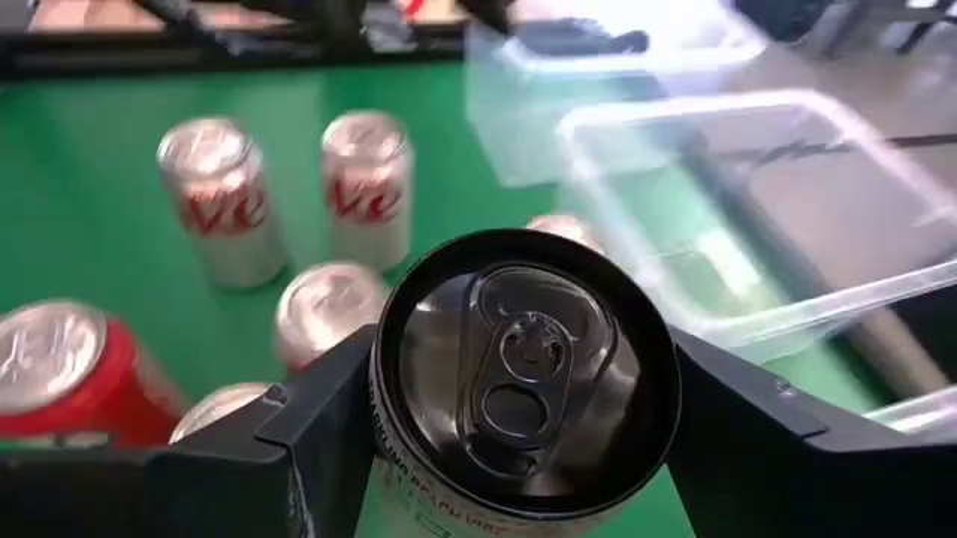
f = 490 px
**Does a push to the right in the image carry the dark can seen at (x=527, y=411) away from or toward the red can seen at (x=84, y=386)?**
away from

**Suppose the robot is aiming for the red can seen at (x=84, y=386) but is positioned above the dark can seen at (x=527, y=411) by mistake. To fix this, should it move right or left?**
left

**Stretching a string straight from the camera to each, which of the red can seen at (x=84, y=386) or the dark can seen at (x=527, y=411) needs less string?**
the dark can

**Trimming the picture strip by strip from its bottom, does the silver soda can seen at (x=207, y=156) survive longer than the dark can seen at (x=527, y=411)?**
yes

